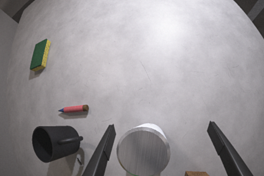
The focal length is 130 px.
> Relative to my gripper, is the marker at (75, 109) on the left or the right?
Left
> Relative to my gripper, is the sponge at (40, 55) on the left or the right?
Left
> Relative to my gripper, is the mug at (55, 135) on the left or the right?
Left
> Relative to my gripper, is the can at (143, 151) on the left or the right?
Left
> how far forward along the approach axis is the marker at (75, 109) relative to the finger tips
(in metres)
0.136 metres
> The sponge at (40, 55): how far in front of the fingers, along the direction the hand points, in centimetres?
23.4 centimetres
